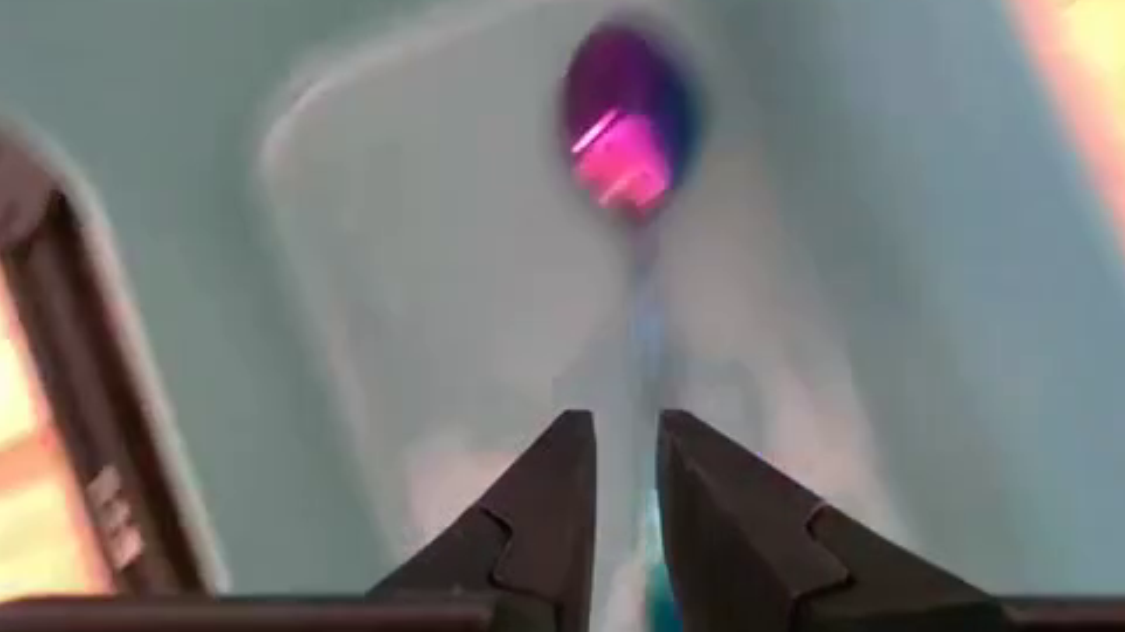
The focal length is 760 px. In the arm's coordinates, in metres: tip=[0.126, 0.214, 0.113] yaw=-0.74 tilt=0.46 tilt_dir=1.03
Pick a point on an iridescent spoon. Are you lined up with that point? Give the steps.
Iridescent spoon: at (627, 92)
Going straight down, the gripper lands at: (632, 422)
Gap right in the image ≈ 0.000 m
Gap up in the image ≈ 0.098 m
Image right, in the arm's axes = (cos(yaw), sin(yaw)) = (cos(-0.74), sin(-0.74)) = (0.738, -0.674)
Image up, in the arm's axes = (-sin(yaw), cos(yaw)) = (0.674, 0.738)
Move = gap right · image right + gap up · image up = 0.000 · (0.738, -0.674) + 0.098 · (0.674, 0.738) = (0.066, 0.072) m
Target = tip + move = (0.126, 0.214) + (0.066, 0.072) = (0.192, 0.286) m
Length of the move = √(0.066² + 0.072²) = 0.098 m
Lined up (within 0.02 m)? 0.098 ≥ 0.02, so no
